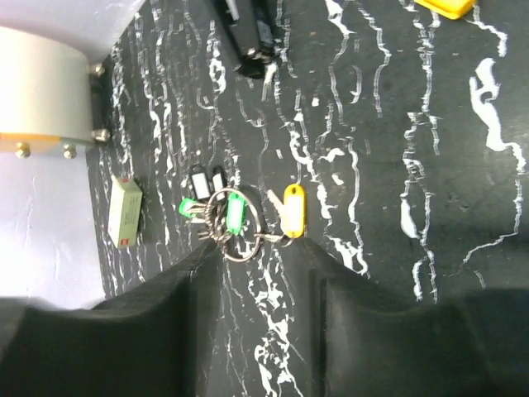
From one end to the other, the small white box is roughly 122 mm.
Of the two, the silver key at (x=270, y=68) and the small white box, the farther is the small white box.
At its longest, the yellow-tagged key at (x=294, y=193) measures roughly 48 mm.
